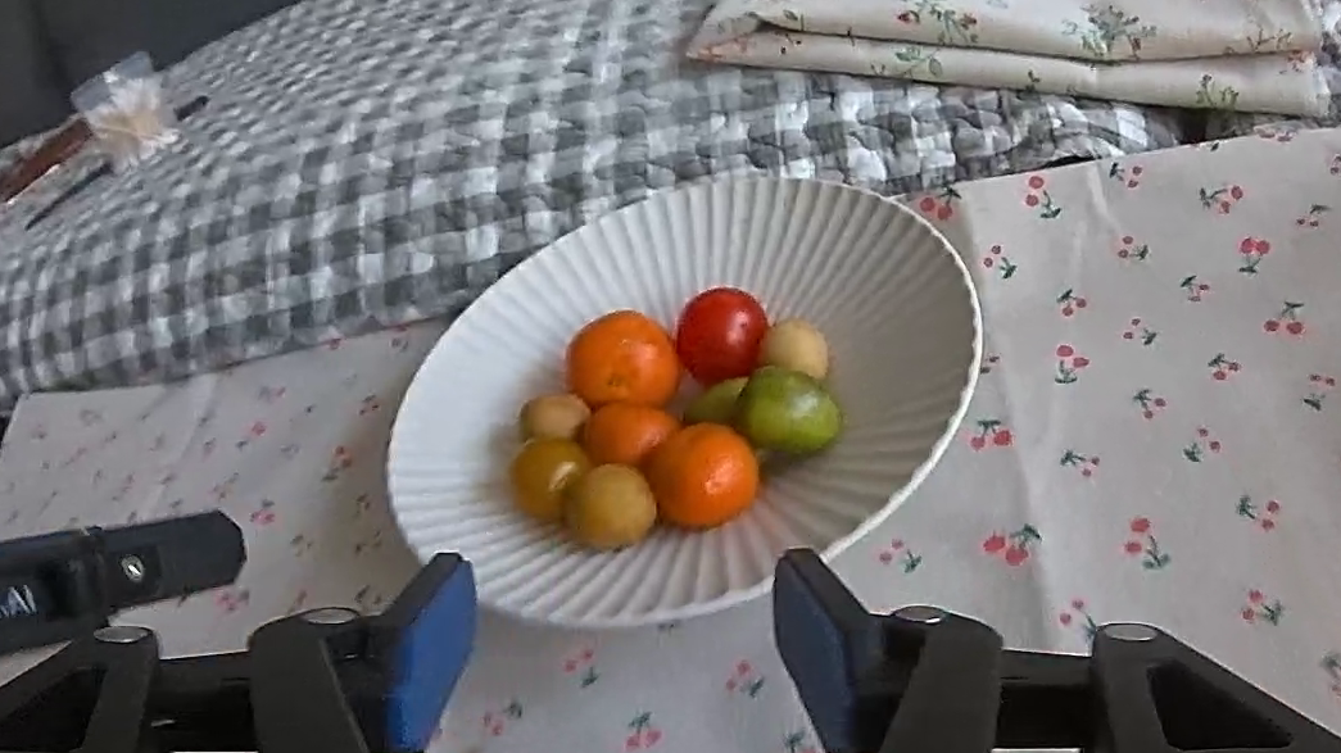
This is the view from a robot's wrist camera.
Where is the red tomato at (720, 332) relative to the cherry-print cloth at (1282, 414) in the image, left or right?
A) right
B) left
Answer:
B)
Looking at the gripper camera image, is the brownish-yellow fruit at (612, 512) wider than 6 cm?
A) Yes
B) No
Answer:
B)
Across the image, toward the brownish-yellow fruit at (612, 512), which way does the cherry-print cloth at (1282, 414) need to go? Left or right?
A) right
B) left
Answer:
B)
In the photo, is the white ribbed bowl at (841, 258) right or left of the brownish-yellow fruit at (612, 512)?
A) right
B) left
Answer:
A)
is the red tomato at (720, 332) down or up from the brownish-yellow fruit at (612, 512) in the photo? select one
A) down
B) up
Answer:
B)
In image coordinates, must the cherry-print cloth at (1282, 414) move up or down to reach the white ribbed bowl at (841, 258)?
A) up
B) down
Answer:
A)
